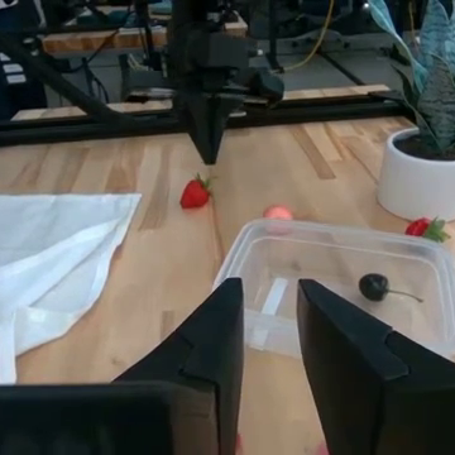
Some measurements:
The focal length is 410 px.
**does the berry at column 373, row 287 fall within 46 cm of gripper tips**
yes

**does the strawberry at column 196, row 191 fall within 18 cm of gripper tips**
no

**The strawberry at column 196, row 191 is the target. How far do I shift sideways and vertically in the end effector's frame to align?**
6.4 cm to the left / 7.9 cm down

